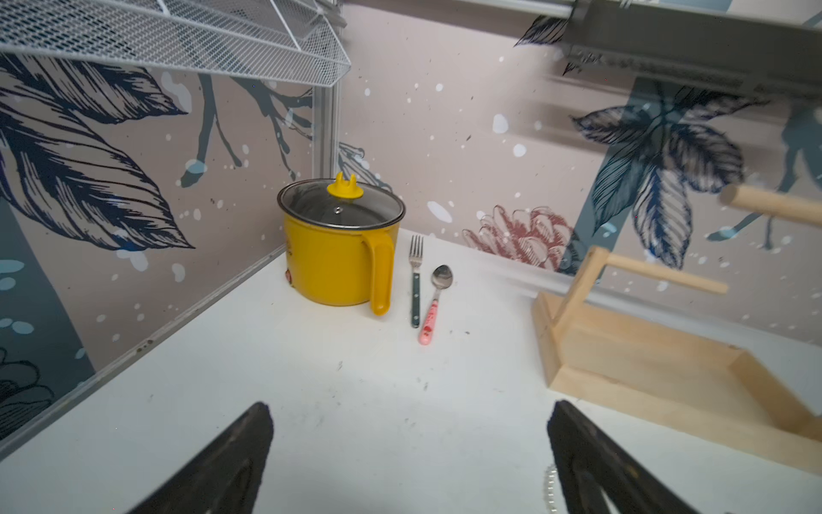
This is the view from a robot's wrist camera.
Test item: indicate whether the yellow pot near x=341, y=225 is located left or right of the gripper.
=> left
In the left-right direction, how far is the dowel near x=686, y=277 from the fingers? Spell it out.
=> right: thirty-one centimetres
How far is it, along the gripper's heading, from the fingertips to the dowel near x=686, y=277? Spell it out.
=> twenty-one centimetres
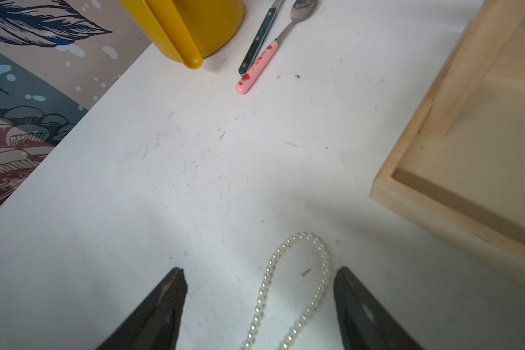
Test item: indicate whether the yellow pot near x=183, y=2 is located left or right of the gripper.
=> left
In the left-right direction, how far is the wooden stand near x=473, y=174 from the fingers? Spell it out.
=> right: fifteen centimetres
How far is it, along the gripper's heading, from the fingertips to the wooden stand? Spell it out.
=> seven centimetres
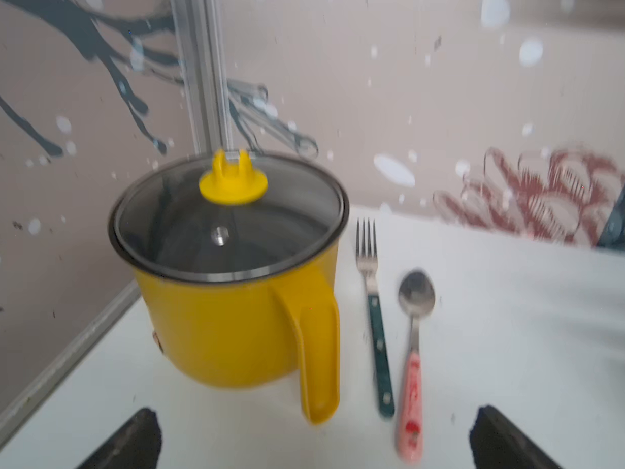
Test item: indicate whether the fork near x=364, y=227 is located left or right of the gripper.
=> right
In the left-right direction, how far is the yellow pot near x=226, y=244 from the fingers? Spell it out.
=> left: five centimetres
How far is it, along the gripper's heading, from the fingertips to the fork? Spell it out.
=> thirty-four centimetres
